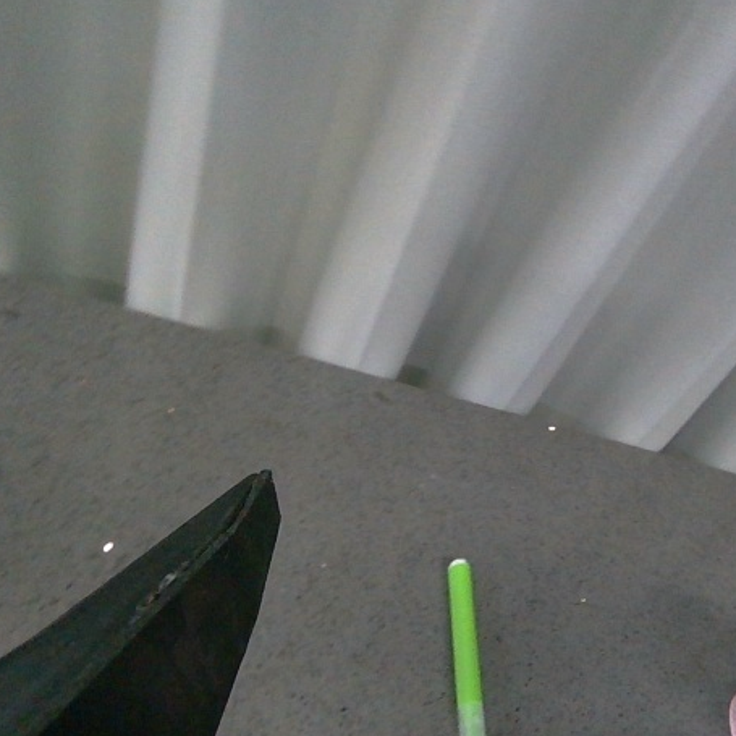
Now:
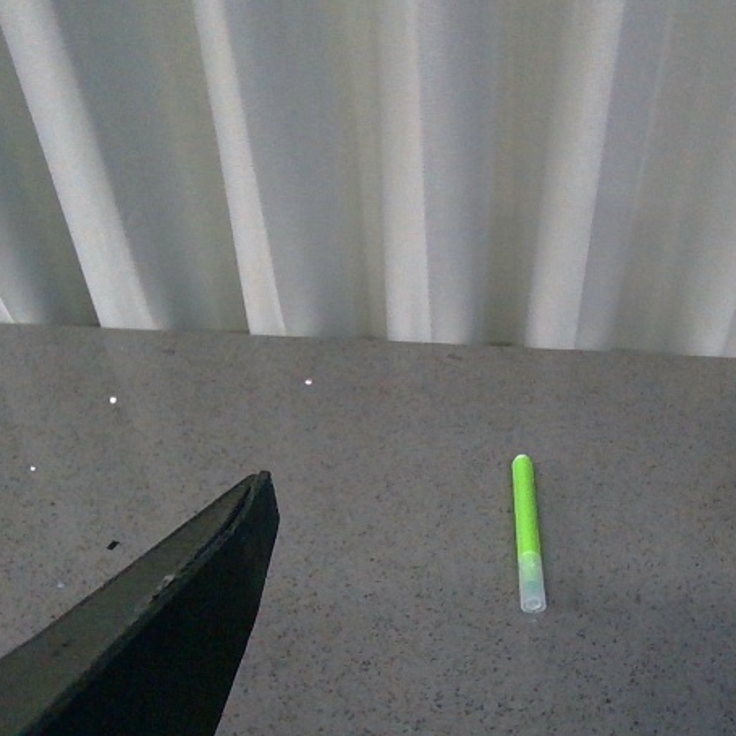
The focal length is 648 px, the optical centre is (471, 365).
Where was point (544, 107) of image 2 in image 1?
[568, 168]
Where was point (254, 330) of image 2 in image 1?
[135, 303]
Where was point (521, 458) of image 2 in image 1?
[460, 564]
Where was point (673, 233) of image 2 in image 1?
[632, 320]
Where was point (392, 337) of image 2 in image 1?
[308, 351]
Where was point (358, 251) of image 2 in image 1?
[293, 242]
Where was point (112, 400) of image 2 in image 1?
out of view
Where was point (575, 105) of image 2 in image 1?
[606, 184]
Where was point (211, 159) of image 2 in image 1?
[137, 83]
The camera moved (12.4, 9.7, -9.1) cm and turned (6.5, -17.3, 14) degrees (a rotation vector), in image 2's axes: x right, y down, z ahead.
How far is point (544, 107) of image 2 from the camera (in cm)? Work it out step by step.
Match in image 1: (568, 168)
Lens distortion: small
Corrected for the turn = (568, 168) rotated by (-6.5, 17.3, -14) degrees = (729, 190)
Parallax in x = 729 − 544 = 185 px
Pixels from centre = 729 − 471 = 258 px
Depth = (focal length × move right − pixels from centre × move ahead) / parallax = (648 × 12.4 − 258 × (-9.1)) / 185 = (8035.2 − (-2347.8)) / 185 = 10383 / 185 = 56.1 cm
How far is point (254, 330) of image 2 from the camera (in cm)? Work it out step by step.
Match in image 1: (135, 303)
Lens distortion: small
Corrected for the turn = (135, 303) rotated by (-6.5, 17.3, -14) degrees = (358, 432)
Parallax in x = 358 − 254 = 104 px
Pixels from centre = 358 − 471 = -113 px
Depth = (focal length × move right − pixels from centre × move ahead) / parallax = (648 × 12.4 − (-113) × (-9.1)) / 104 = (8035.2 − 1028.3) / 104 = 7006.9 / 104 = 67.4 cm
